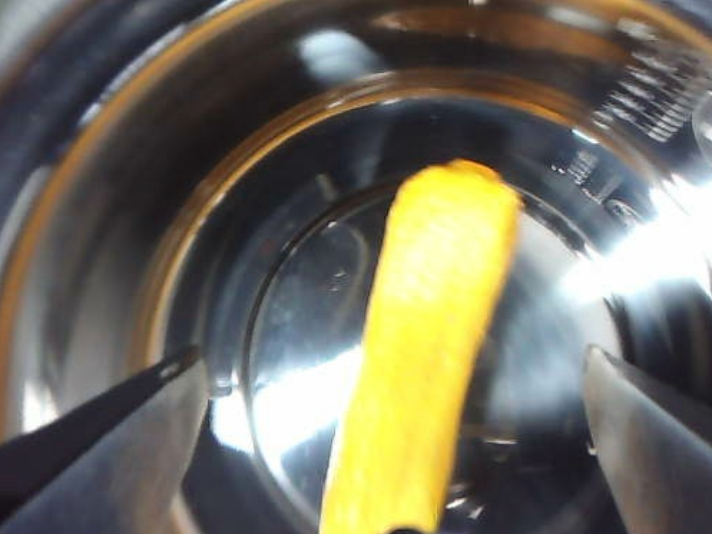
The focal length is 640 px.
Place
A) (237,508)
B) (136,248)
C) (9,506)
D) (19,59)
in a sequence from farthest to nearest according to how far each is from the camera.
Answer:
(237,508) → (136,248) → (19,59) → (9,506)

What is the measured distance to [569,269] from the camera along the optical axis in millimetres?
231

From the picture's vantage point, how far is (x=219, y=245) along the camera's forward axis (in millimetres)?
221

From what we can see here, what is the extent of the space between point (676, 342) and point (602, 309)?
0.029 meters

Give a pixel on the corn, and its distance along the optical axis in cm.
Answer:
[429, 341], 18.7 cm

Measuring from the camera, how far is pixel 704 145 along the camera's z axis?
6.78 inches

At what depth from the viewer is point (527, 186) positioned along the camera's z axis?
22.9 centimetres

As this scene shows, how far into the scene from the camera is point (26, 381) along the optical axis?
0.552 feet

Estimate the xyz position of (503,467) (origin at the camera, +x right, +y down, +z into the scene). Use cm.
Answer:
(5.1, 6.9, 22.4)

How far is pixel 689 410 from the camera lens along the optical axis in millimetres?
101

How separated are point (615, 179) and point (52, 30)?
0.557 ft

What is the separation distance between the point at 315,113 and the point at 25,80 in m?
0.085

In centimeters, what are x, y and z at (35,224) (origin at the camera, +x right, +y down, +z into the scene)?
(-8.0, -1.1, 16.8)

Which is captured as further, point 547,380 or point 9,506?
point 547,380

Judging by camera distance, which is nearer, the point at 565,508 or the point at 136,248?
the point at 136,248

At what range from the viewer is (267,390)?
23.6cm

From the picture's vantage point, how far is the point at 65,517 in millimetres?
88

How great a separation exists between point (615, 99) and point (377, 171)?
0.278 feet
